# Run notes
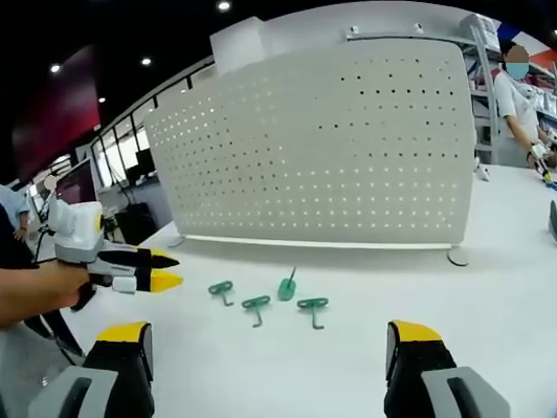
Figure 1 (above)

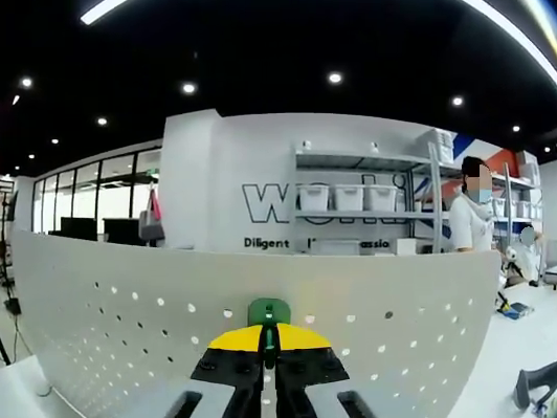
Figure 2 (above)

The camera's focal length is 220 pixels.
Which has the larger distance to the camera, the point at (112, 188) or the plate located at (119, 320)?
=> The point at (112, 188).
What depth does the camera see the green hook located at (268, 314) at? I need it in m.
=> 0.118 meters.
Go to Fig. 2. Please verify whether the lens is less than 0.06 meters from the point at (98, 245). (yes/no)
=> No.
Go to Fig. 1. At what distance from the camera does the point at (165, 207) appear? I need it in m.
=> 2.185 meters.
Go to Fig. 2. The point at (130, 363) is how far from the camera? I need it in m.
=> 0.131 meters.
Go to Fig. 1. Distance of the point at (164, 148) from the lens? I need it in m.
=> 0.494 meters.
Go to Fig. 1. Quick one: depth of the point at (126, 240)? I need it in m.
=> 2.340 meters.
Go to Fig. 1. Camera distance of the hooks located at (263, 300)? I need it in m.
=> 0.312 meters.
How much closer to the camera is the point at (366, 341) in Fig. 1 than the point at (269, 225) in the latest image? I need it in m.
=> 2.335 meters.
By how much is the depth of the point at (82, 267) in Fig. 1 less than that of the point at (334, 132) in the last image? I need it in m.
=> 2.431 meters.
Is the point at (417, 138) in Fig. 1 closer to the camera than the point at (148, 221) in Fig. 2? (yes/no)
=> Yes.
